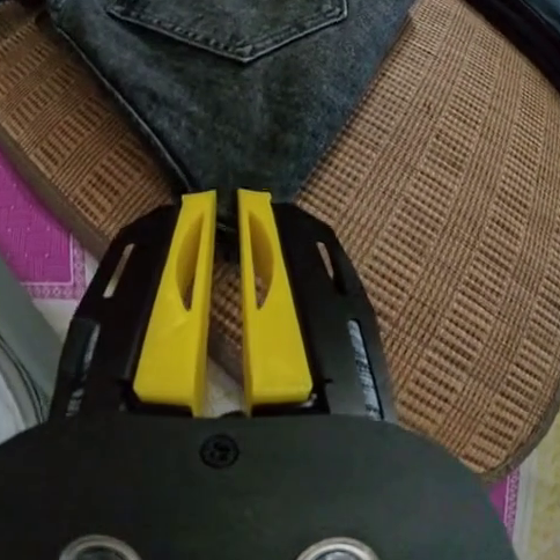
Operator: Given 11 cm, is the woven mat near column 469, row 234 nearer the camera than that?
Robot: No.
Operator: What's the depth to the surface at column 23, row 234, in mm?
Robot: 185
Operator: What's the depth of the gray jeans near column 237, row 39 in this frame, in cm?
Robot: 18
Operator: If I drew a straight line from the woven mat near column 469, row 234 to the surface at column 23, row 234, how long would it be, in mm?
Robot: 305
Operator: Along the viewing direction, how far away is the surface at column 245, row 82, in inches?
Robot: 7
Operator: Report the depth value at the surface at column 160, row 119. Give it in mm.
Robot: 174
